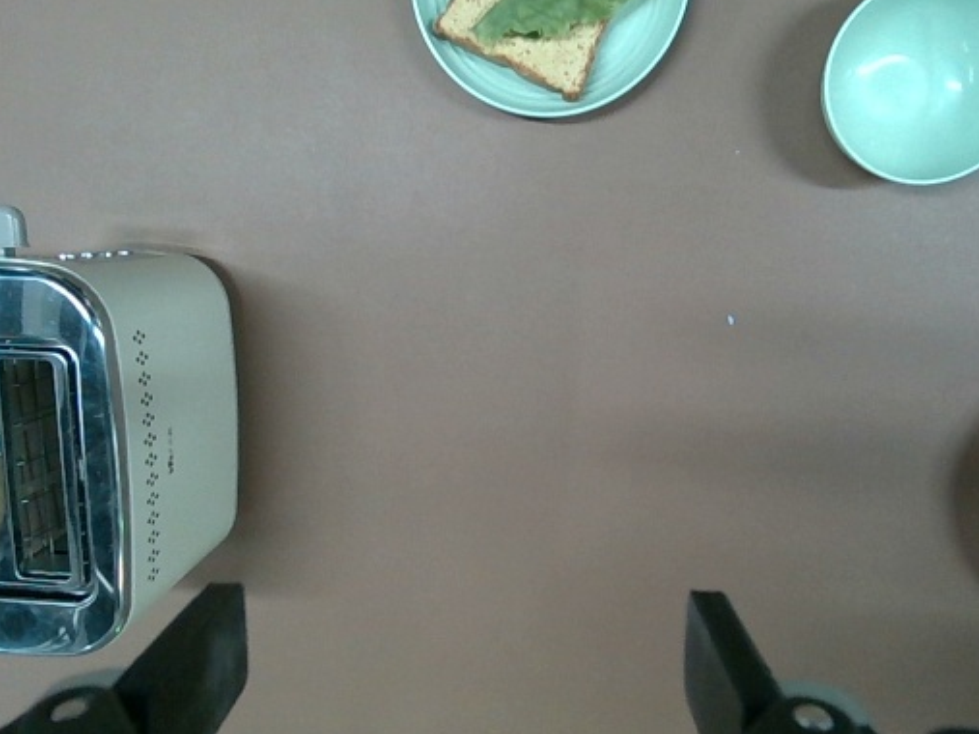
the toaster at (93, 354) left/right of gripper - Left
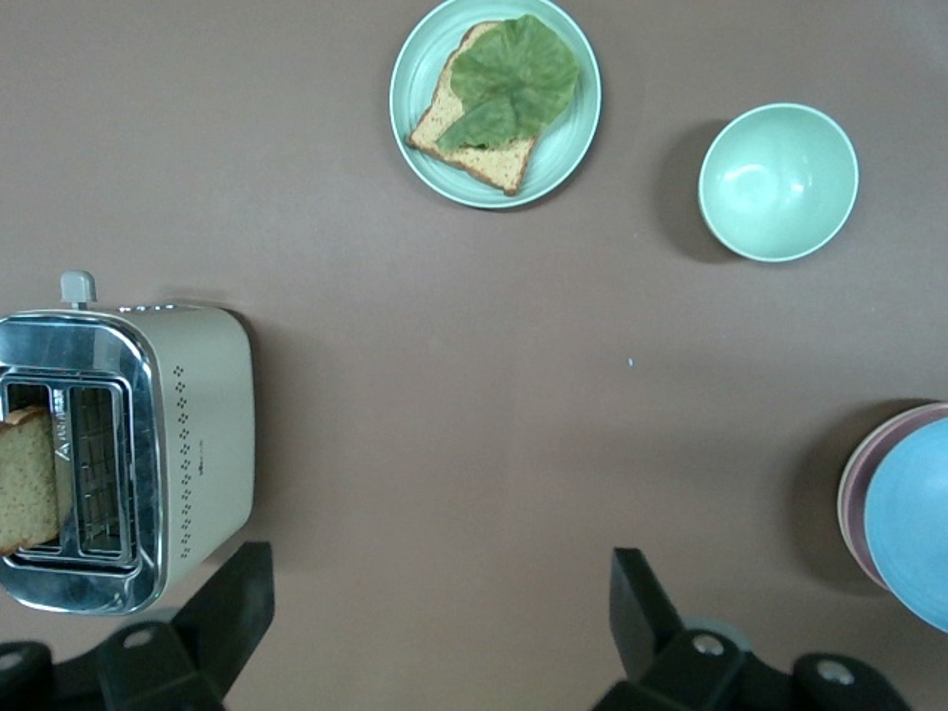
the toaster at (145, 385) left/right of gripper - Left
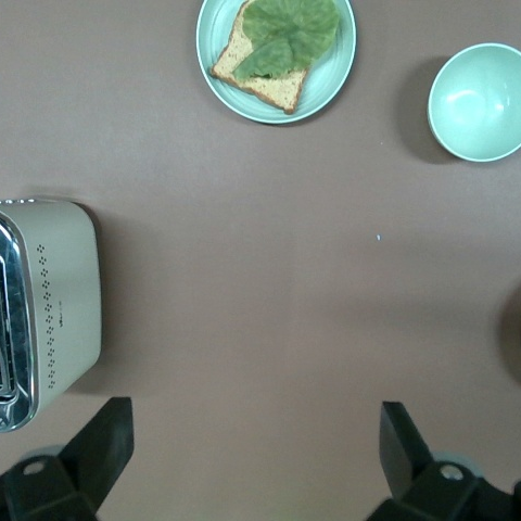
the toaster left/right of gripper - Left
